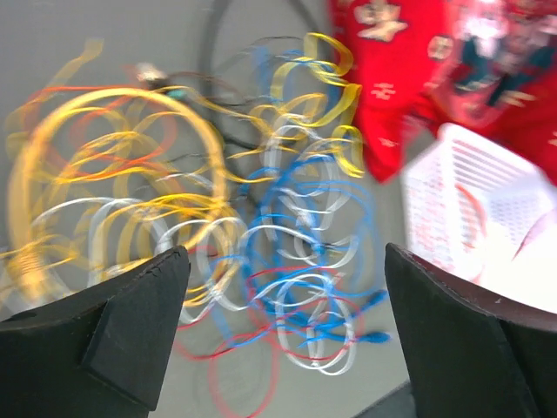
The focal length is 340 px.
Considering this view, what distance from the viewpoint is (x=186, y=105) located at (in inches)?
13.86

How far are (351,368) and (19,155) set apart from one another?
1.346ft

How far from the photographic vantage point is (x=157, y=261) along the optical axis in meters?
0.121

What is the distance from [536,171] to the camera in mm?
643

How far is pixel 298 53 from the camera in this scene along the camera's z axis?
47.5 centimetres

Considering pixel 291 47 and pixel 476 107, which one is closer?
pixel 291 47

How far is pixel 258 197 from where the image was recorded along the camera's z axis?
1.262 ft

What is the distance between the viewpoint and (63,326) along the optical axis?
0.068 m

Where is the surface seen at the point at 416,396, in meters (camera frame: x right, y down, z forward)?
(0.045, 0.062, 0.112)

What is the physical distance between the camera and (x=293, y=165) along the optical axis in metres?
0.419

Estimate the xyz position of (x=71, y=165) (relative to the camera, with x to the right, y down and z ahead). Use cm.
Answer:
(-17.5, -3.6, 28.0)

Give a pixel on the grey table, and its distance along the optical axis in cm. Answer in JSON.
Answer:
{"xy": [156, 25], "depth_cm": 35.3}

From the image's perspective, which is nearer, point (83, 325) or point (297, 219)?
point (83, 325)

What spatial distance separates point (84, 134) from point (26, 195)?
0.225ft

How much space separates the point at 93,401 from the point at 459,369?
8.9 cm

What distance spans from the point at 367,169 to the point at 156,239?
0.335 metres

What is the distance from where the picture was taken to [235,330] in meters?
0.341

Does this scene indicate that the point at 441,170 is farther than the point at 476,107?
No
